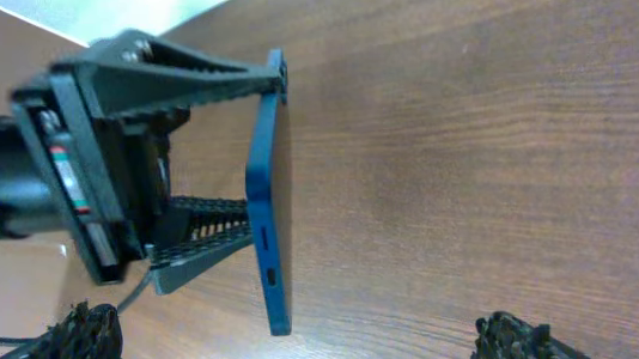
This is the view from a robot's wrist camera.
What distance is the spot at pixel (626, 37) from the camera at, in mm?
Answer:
250
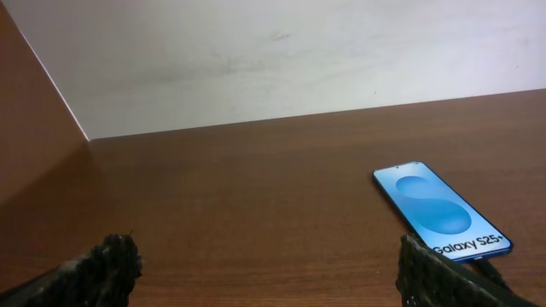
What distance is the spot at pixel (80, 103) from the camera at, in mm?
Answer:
659
